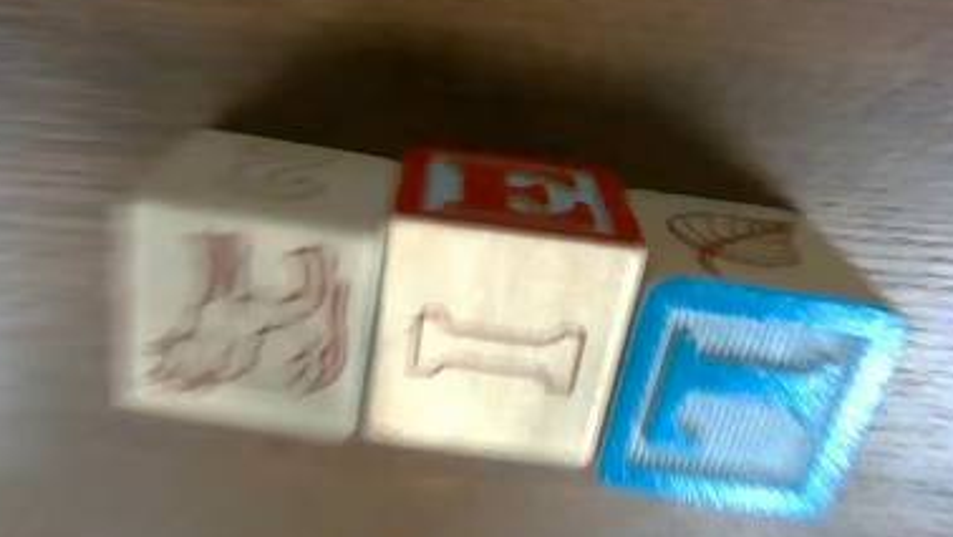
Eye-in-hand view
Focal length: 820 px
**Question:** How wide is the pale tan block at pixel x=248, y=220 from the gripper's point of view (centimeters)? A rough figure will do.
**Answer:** 3 centimeters.

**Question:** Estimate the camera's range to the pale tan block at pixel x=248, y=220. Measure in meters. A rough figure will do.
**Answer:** 0.09 meters.

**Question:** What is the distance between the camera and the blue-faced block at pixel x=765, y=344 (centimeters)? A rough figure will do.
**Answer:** 9 centimeters.

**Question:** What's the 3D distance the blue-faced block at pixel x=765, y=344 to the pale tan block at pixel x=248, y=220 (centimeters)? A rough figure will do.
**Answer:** 6 centimeters.

